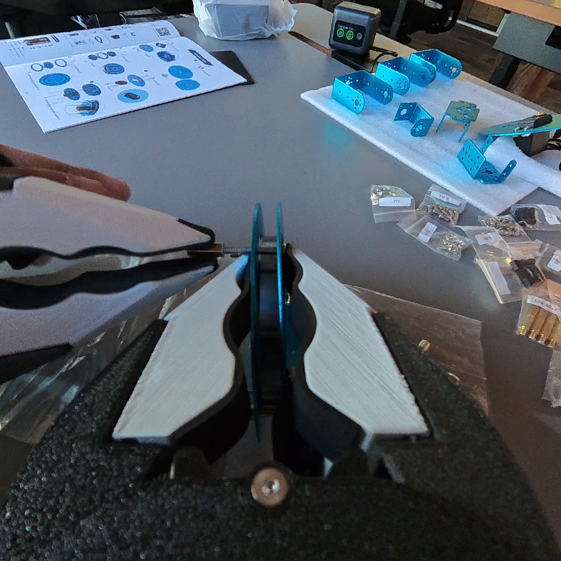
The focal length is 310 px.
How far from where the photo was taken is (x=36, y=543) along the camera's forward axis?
0.05m

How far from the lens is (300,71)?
1.726ft

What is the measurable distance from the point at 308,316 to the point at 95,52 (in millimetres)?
621

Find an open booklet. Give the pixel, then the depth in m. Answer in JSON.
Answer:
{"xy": [114, 74], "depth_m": 0.460}

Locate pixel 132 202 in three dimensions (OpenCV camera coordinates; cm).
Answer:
(-14.7, -7.7, 30.7)

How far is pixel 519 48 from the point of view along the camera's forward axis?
1007 mm

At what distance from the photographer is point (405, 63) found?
1.682ft

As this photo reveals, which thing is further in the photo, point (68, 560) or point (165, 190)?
point (165, 190)

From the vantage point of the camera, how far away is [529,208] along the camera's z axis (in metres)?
0.34

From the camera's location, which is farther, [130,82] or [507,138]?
[130,82]

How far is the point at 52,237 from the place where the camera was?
105 millimetres

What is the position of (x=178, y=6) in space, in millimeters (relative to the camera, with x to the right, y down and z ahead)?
(-322, -855, 992)

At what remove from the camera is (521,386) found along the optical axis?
0.723 feet

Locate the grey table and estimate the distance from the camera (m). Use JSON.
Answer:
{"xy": [183, 163], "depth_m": 0.350}

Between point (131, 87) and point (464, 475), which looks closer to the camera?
point (464, 475)

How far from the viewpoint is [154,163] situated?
13.65 inches

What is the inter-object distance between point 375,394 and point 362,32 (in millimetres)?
676

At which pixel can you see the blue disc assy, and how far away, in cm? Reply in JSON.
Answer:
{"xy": [267, 276], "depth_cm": 12.0}

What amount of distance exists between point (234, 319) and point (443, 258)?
0.830 feet

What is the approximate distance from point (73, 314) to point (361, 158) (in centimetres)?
35.4
